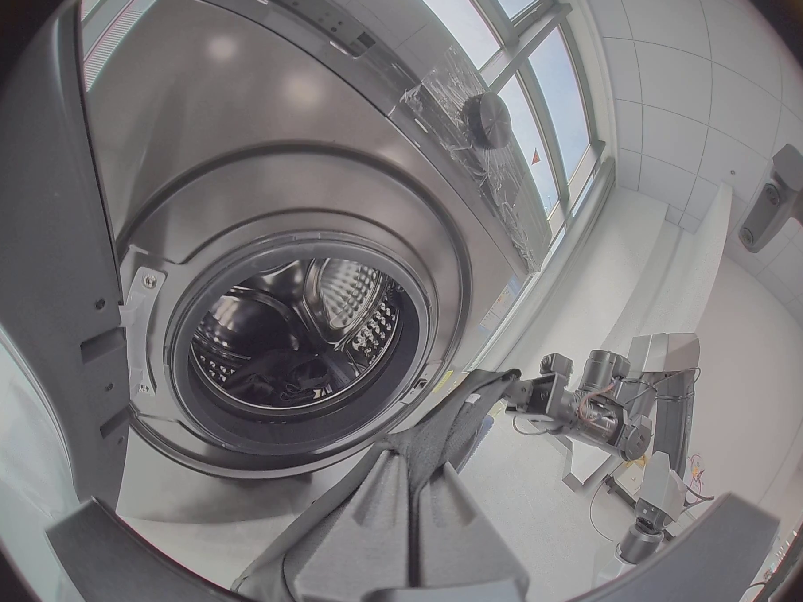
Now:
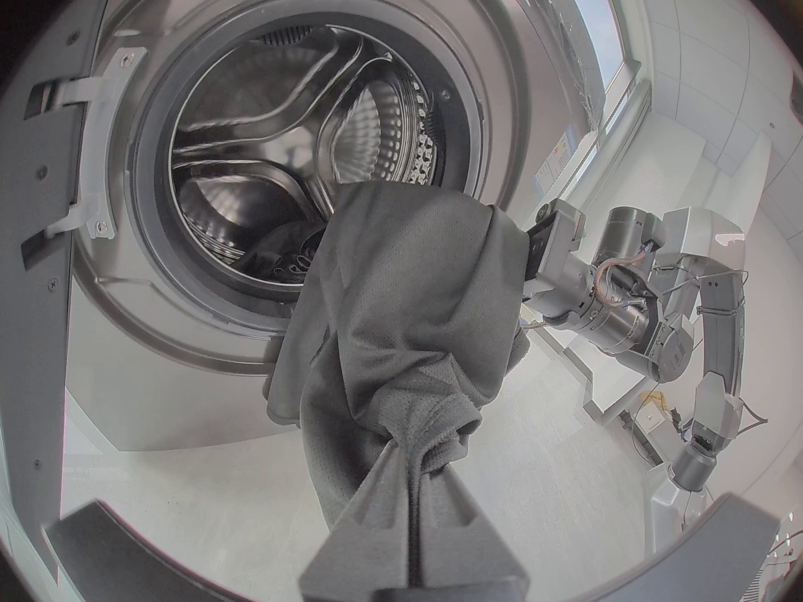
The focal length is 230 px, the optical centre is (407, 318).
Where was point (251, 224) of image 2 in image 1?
[246, 331]
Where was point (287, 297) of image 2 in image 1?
[278, 419]
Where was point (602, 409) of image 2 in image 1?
[582, 480]
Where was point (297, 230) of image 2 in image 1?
[286, 357]
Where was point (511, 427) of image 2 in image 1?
[483, 510]
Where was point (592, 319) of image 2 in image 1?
moved
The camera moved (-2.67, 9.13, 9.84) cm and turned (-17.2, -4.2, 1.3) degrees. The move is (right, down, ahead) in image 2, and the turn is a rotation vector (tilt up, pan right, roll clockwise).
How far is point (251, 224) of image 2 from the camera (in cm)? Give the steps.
Match in image 1: (246, 331)
Lens distortion: too large to triangulate
Depth by eye: about 39.6 cm
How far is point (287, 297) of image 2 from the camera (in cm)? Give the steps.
Match in image 1: (278, 419)
Lens distortion: too large to triangulate
Depth by eye: about 28.1 cm
